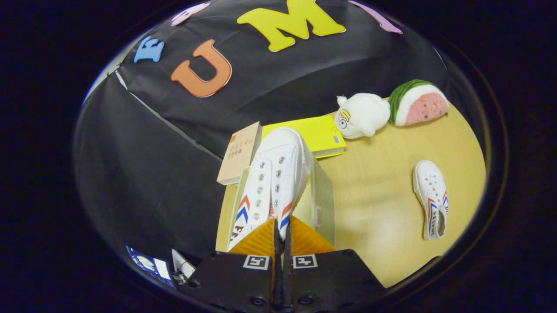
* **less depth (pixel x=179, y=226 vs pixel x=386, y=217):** pixel x=386, y=217
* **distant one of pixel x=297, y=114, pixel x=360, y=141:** pixel x=297, y=114
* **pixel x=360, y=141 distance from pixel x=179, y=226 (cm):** 106
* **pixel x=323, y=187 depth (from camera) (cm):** 28
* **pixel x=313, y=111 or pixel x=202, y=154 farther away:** pixel x=202, y=154
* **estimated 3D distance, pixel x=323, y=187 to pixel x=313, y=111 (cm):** 51
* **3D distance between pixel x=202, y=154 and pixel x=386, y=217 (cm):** 95
